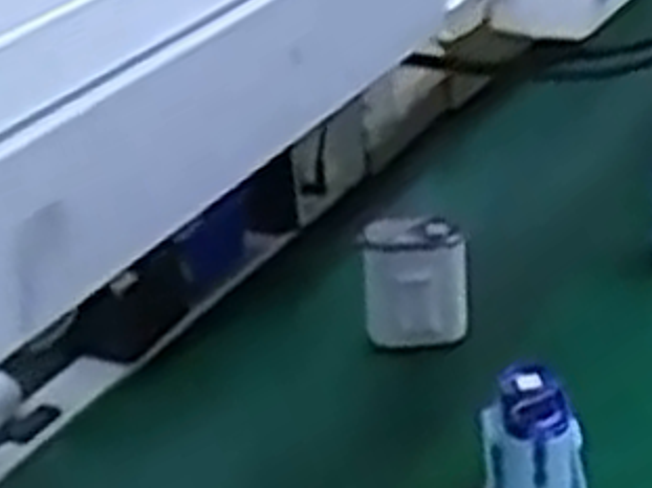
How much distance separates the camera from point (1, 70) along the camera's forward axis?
29.6cm

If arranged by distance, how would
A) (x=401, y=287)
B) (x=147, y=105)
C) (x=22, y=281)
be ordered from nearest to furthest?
(x=22, y=281), (x=147, y=105), (x=401, y=287)

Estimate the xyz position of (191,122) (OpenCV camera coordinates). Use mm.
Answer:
(-30, -27, 353)

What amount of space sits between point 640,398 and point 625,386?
16 millimetres

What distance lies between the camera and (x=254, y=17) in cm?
37.0

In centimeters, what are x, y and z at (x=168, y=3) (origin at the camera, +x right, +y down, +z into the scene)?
(-3.3, -5.1, 34.1)

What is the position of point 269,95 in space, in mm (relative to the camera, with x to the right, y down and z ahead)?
(-13, -35, 380)

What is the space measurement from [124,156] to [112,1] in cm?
3.2

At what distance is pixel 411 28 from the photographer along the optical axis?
44.5 cm

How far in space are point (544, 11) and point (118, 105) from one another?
194 millimetres

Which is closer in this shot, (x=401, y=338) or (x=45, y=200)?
(x=45, y=200)

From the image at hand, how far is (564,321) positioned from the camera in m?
1.229

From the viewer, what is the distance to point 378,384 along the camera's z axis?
1190 millimetres

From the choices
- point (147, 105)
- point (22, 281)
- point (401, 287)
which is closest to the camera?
point (22, 281)

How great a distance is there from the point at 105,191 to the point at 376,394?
0.881 meters

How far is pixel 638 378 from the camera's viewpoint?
125.2 cm

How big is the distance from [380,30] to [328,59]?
29 mm

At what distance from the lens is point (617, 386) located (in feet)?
4.077

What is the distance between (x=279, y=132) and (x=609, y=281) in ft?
2.926

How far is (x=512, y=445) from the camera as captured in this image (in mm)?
866

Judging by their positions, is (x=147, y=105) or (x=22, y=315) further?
(x=147, y=105)

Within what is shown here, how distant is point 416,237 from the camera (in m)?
1.076
